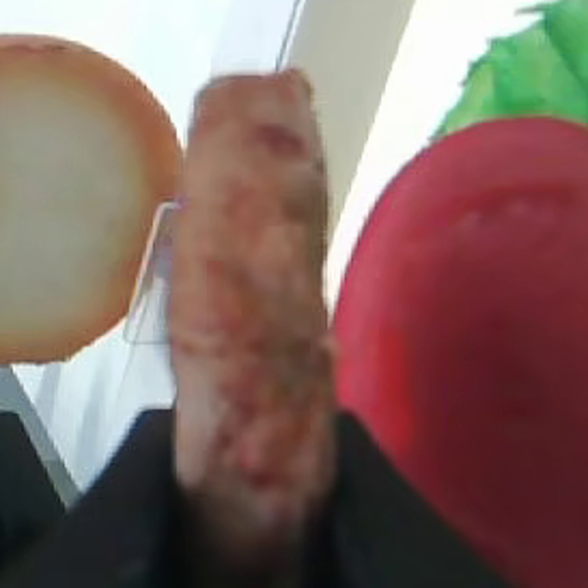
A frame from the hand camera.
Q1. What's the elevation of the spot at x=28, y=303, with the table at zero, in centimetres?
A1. approximately 5.0 cm

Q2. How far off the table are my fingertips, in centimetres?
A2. approximately 8.8 cm

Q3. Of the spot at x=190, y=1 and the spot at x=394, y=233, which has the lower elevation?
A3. the spot at x=190, y=1

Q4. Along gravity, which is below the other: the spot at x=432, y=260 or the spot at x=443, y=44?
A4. the spot at x=443, y=44

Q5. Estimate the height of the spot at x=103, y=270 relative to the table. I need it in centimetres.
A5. approximately 2.9 cm

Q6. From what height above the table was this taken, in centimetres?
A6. approximately 15.3 cm

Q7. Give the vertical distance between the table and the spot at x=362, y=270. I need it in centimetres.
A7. approximately 3.5 cm

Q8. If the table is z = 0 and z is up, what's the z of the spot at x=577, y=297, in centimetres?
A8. approximately 3.1 cm

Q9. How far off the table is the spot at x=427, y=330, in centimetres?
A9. approximately 3.3 cm

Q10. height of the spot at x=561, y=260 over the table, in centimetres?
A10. approximately 3.1 cm

